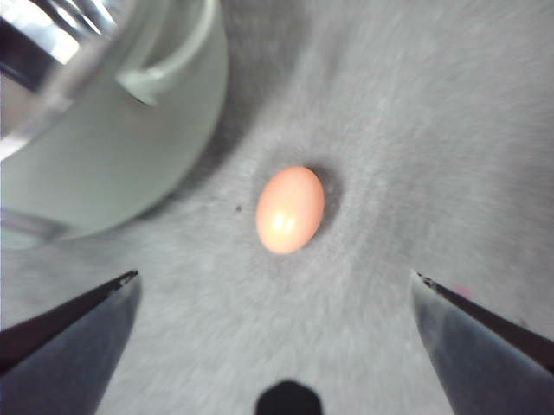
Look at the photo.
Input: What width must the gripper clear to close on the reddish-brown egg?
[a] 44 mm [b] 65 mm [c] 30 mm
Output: [a] 44 mm
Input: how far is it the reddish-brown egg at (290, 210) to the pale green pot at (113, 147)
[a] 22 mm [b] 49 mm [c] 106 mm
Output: [c] 106 mm
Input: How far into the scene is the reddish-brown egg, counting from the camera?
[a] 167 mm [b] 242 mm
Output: [b] 242 mm
